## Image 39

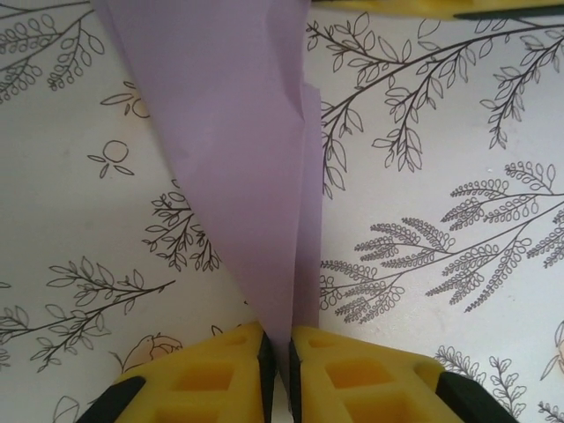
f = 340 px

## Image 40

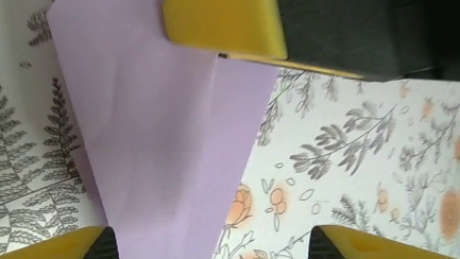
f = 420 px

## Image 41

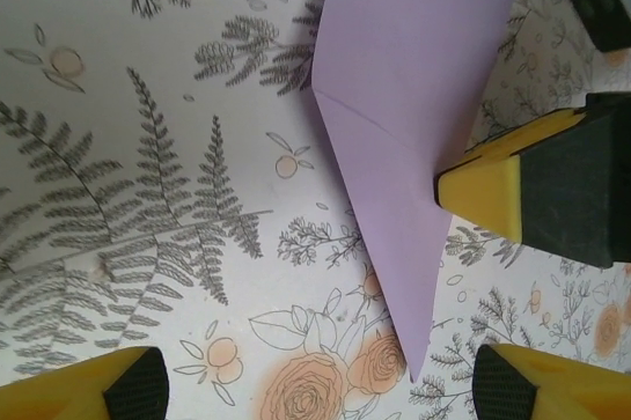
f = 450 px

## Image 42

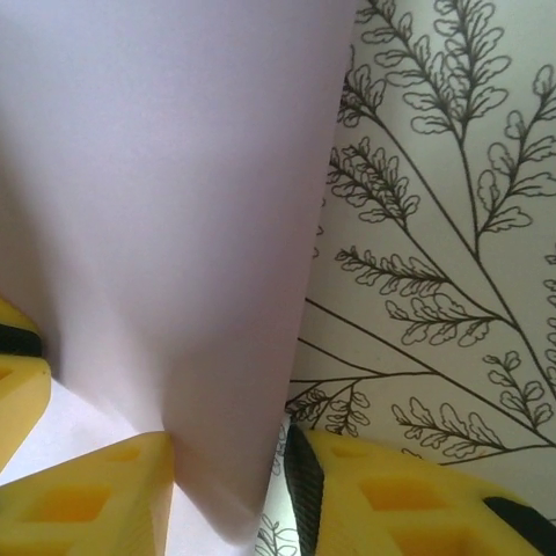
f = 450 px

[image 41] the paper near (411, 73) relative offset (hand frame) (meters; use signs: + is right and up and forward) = [0.04, 0.04, 0.12]
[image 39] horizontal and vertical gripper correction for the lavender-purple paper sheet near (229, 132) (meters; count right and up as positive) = [-0.02, 0.05]
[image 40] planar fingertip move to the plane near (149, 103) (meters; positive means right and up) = [-0.02, 0.00]
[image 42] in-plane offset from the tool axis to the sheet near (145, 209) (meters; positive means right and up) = [-0.02, 0.05]
